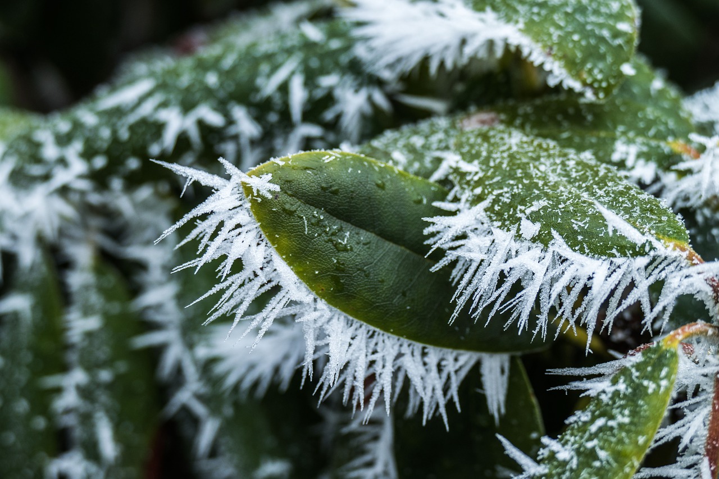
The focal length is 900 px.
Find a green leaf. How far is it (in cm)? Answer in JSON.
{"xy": [367, 246], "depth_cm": 14.3}
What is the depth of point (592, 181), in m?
0.15
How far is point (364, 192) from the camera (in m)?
0.14
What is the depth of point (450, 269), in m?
0.15
